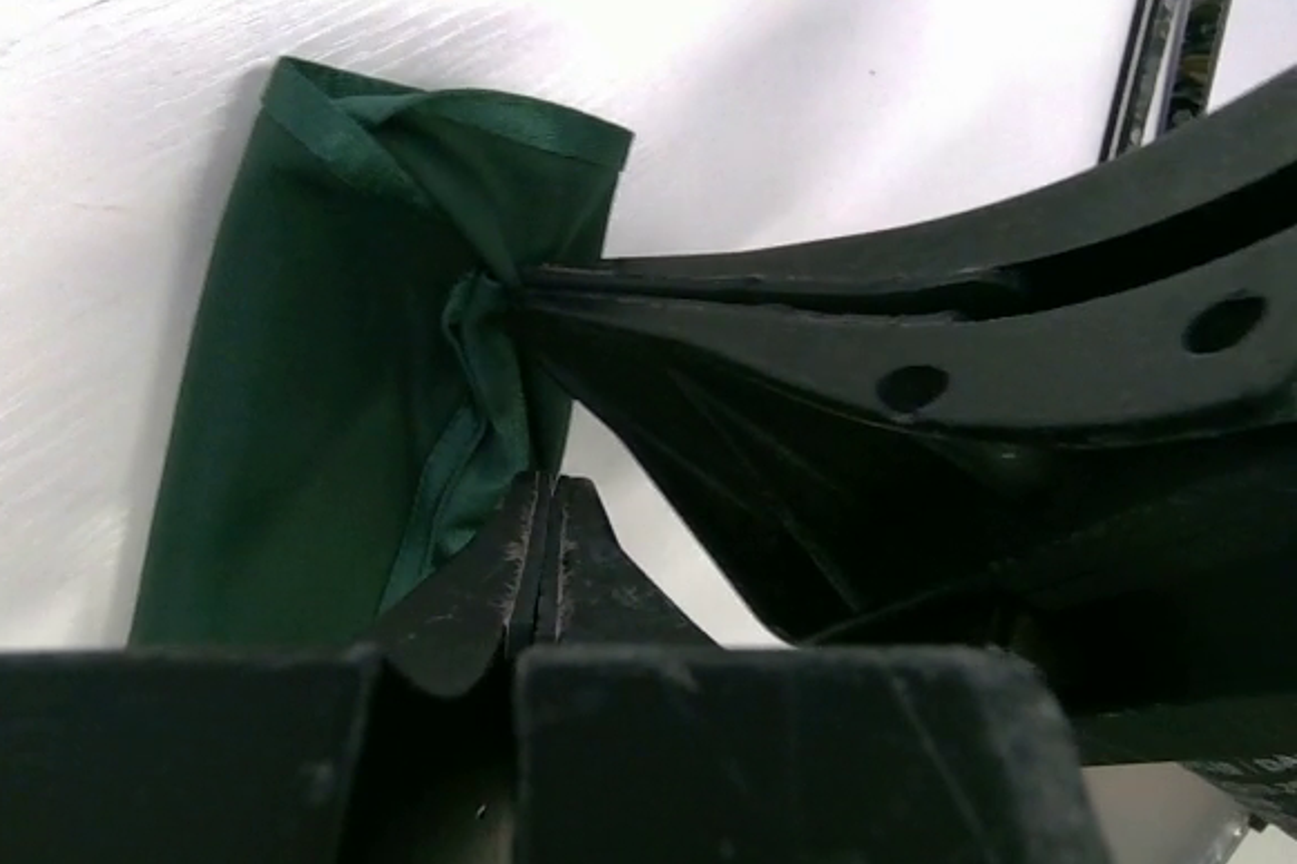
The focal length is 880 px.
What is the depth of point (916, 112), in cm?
25.9
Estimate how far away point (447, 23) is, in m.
0.17
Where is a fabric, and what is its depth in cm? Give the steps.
Pixel: (362, 414)
Endpoints: (193, 341), (566, 422)
Span in pixels = √((566 - 193)² + (422 - 341)²) = 382 px
Physical span ≈ 7.6 cm
Depth = focal length · physical span / span in pixels = 880 · 7.6 / 382 = 17.5 cm
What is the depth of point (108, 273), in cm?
15.3
